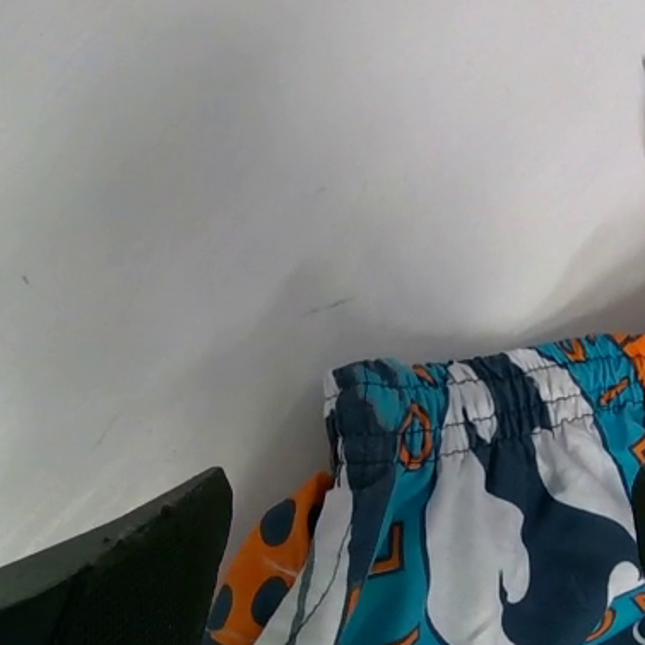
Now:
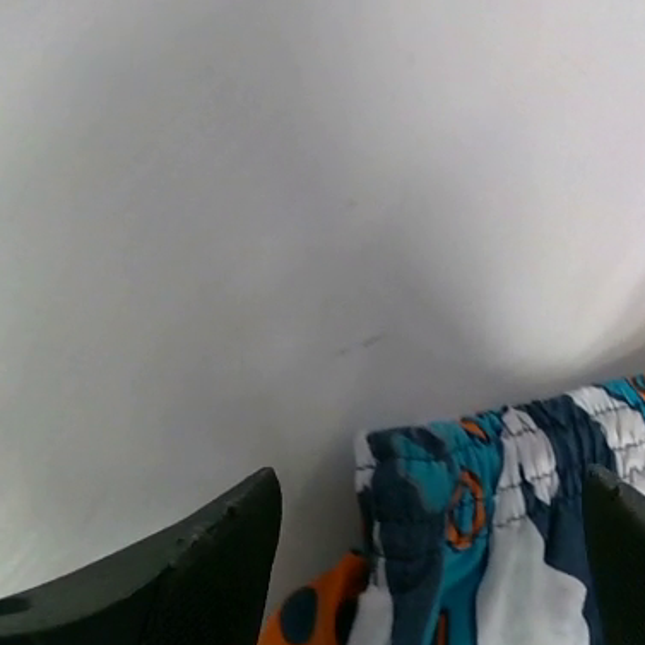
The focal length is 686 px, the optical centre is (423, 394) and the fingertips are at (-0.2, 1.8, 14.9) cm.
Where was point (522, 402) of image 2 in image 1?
[466, 357]
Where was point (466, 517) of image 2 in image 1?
[416, 442]
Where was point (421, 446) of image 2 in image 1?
[377, 373]
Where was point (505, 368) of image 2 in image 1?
[453, 332]
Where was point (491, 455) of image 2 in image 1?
[438, 397]
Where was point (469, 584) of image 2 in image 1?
[420, 499]
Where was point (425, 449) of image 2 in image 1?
[380, 376]
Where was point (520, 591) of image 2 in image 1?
[465, 511]
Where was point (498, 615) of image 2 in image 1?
[445, 529]
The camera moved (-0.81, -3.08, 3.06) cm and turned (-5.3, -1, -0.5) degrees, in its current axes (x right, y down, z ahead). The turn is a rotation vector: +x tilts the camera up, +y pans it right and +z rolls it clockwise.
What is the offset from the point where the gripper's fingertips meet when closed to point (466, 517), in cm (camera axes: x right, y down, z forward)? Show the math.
In image 1: (416, 442)
Lens distortion: small
Without the rotation = (416, 442) rotated by (5.3, 1, 0.5) degrees = (428, 378)
Shift in y = 378 - 517 = -139 px
Pixels from centre = 378 - 394 = -16 px
Depth = (focal length * move down - pixels from centre * move ahead) / shift = (686 * (-3.08) - (-16) * 3.06) / (-139) = (-2112.88 - (-48.96)) / (-139) = -2063.92 / (-139) = 14.8 cm
Right of the camera = (x - centre x) * depth / focal length = (466 - 423) * 14.8 / 686 = 0.9 cm
Down from the camera = (y - centre y) * depth / focal length = (517 - 394) * 14.8 / 686 = 2.7 cm
Offset = (right, down, depth) - fingertips = (0.9, 2.7, 14.8) - (-0.2, 1.8, 14.9) = (1.1, 0.9, -0.1) cm
Between the fingers? yes
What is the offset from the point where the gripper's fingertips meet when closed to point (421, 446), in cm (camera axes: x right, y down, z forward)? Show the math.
In image 1: (377, 373)
Lens distortion: small
Without the rotation = (377, 373) rotated by (5.3, 1, 0.5) degrees = (389, 309)
Shift in y = 309 - 446 = -137 px
Pixels from centre = 309 - 394 = -85 px
Depth = (focal length * move down - pixels from centre * move ahead) / shift = (686 * (-3.08) - (-85) * 3.06) / (-137) = (-2112.88 - (-260.1)) / (-137) = -1852.78 / (-137) = 13.5 cm
Right of the camera = (x - centre x) * depth / focal length = (421 - 423) * 13.5 / 686 = 0.0 cm
Down from the camera = (y - centre y) * depth / focal length = (446 - 394) * 13.5 / 686 = 1.0 cm
Offset = (right, down, depth) - fingertips = (0.0, 1.0, 13.5) - (-0.2, 1.8, 14.9) = (0.2, -0.8, -1.4) cm
Between the fingers? maybe
